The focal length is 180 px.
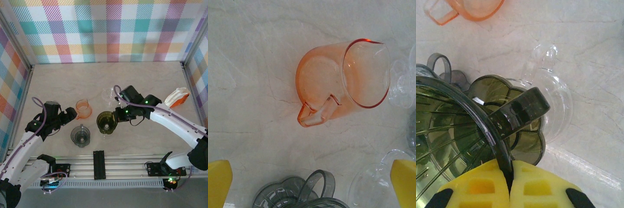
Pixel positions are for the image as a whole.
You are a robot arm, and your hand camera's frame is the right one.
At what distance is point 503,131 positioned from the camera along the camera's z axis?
8.3 centimetres

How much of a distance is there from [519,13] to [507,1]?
0.091 feet

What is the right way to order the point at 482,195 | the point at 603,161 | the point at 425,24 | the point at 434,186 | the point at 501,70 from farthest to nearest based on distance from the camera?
the point at 425,24 > the point at 501,70 > the point at 603,161 > the point at 434,186 > the point at 482,195

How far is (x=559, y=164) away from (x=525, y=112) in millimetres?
201

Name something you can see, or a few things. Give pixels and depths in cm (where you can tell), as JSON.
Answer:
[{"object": "clear dripper", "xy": [553, 100]}, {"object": "dark green dripper", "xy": [432, 134], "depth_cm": 14.1}]

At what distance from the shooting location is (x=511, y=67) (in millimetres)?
271

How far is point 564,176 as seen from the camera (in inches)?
10.18

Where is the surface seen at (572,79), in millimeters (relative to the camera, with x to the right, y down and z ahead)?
(68, -32, 240)

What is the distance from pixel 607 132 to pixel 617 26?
0.418ft

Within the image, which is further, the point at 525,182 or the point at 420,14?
the point at 420,14

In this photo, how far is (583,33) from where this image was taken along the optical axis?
228 mm

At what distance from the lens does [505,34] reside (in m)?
0.27

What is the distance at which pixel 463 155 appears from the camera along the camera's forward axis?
0.15 m

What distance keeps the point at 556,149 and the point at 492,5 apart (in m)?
0.24

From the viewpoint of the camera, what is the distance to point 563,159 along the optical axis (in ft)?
0.84

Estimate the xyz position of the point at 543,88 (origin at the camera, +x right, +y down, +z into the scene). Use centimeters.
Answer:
(3.3, -2.1, 25.6)

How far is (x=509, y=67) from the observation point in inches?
10.74

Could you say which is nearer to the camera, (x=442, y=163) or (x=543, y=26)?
(x=442, y=163)
